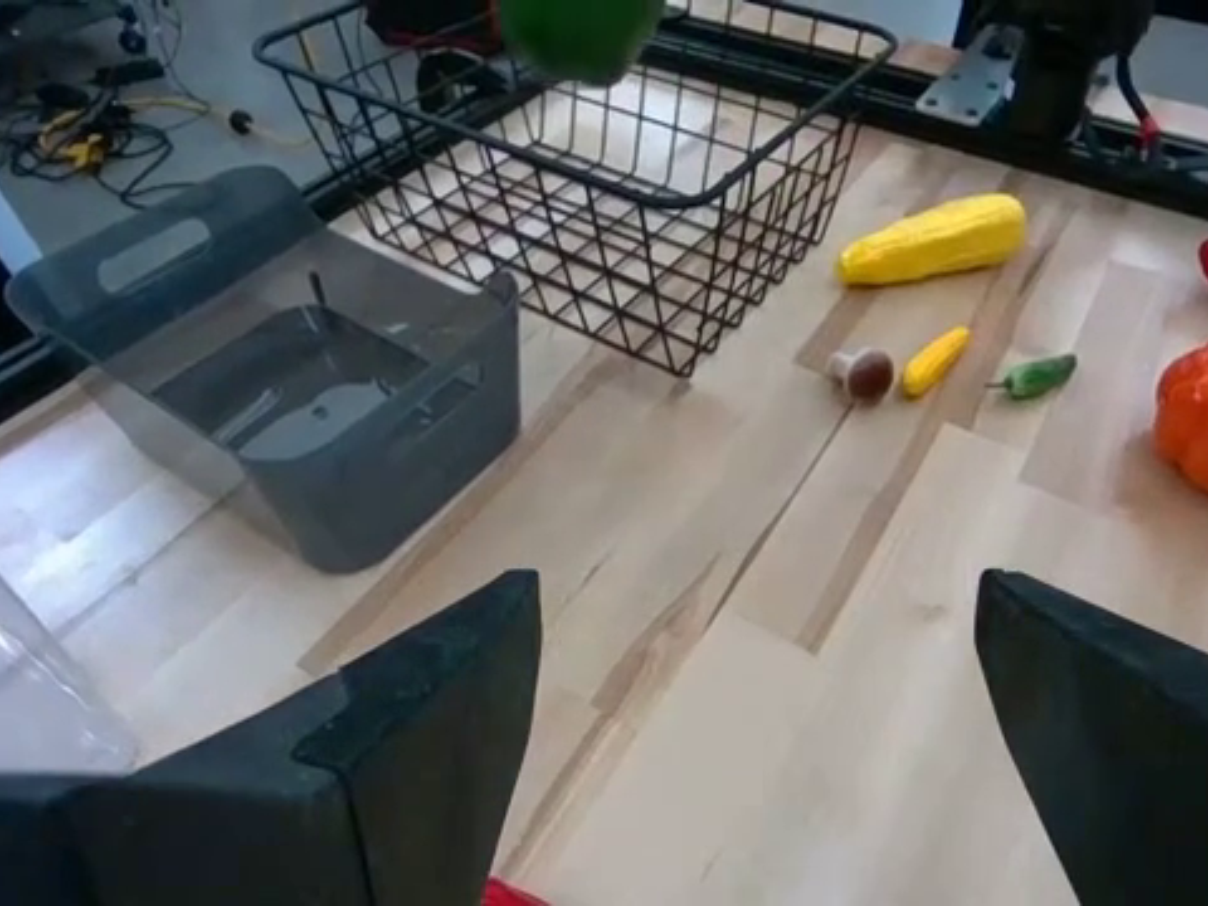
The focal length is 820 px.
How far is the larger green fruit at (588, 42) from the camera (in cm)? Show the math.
Real size ≈ 6.3 cm
Edge pixels: (507, 42), (645, 42)
Apparent size = 645 − 507 = 138 px
Distance = focal length × real size ÷ apparent size = 820 × 6.3 ÷ 138 = 37.4 cm
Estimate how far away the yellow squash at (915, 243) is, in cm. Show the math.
Real size ≈ 11.4 cm
Edge pixels: (841, 258), (1024, 222)
Apparent size = √((1024 − 841)² + (258 − 222)²) = 187 px
Distance = focal length × real size ÷ apparent size = 820 × 11.4 ÷ 187 = 50.0 cm
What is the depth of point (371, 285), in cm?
43.1
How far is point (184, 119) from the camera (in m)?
2.37
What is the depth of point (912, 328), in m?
0.47
